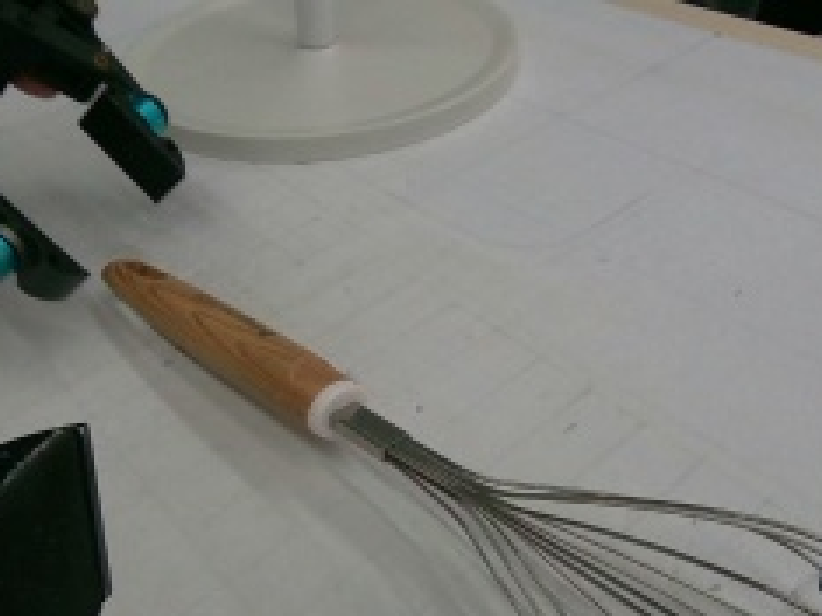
### Estimate the light-brown grained wooden handle's real width, not how big it looks in the image.
[A] 0.019 m
[B] 0.031 m
[A] 0.019 m

